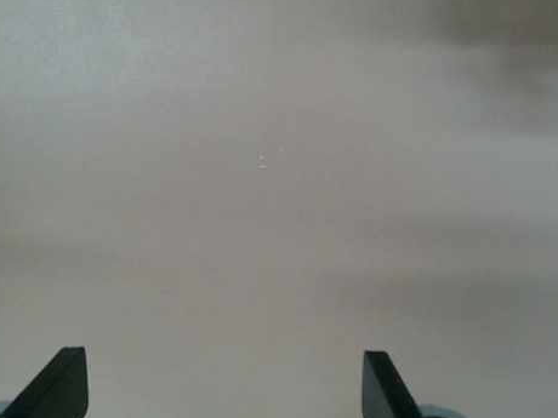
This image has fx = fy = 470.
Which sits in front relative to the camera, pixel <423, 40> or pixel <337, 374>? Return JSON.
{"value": "pixel <423, 40>"}
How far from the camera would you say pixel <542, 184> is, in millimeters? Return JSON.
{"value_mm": 584}
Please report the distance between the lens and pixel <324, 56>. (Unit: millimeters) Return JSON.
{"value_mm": 558}
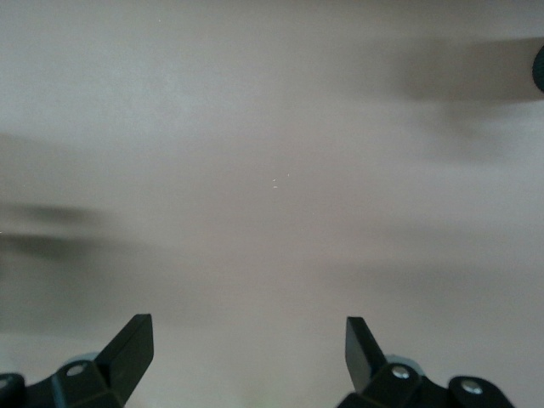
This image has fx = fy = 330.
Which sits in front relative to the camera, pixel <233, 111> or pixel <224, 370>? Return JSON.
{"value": "pixel <233, 111>"}
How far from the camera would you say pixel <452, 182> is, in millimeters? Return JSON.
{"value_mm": 567}
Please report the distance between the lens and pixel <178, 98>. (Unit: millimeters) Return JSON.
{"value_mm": 572}
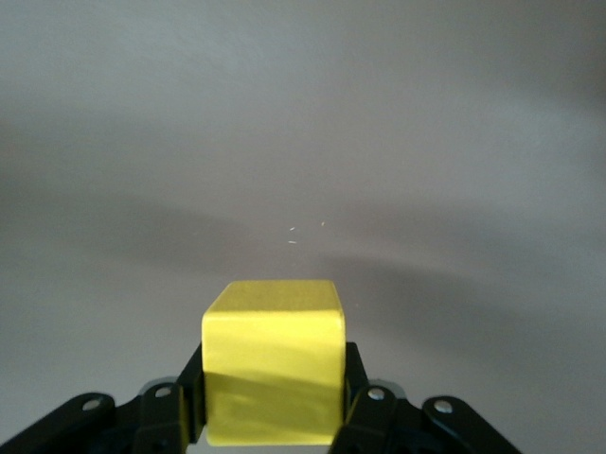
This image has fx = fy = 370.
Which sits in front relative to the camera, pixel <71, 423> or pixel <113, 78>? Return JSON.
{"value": "pixel <71, 423>"}
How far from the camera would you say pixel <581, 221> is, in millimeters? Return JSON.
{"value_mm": 295}
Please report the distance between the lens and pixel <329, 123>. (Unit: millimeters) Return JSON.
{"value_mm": 294}
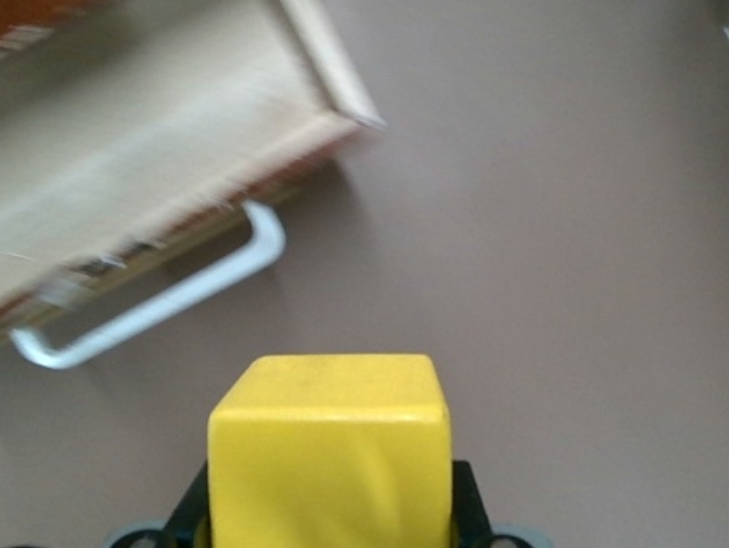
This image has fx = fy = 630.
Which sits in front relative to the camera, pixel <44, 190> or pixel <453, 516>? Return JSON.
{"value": "pixel <453, 516>"}
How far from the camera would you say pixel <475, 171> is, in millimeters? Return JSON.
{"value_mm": 524}
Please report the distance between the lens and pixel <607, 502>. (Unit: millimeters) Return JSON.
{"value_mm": 536}
